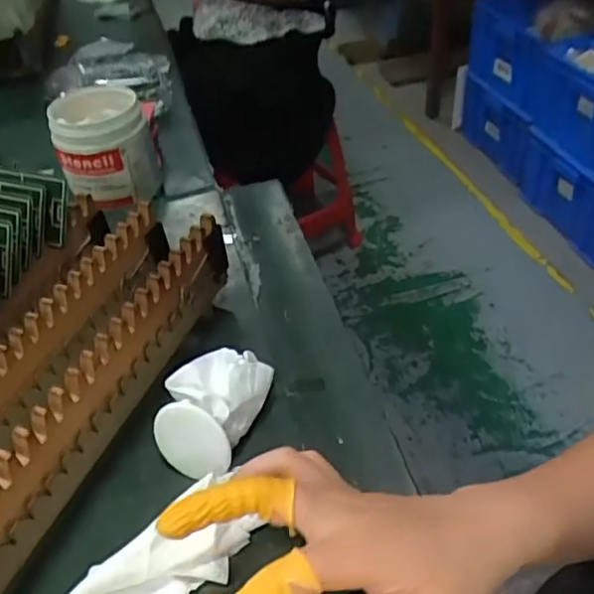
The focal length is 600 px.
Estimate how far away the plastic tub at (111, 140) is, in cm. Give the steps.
Edges: (106, 86), (106, 207)
Real size ≈ 12.6 cm
Size in pixels = 207 - 86 = 121 px
Distance from the camera = focal length * real size / size in pixels = 600 * 12.6 / 121 = 62.5 cm
